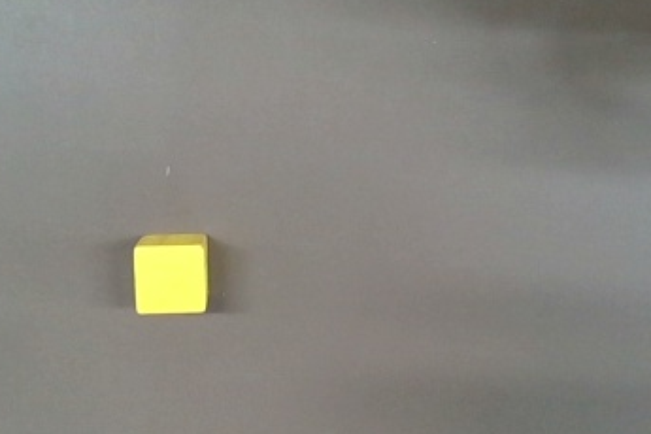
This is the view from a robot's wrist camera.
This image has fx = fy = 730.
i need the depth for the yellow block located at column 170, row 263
51.3 centimeters
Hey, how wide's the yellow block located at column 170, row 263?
5.0 centimeters
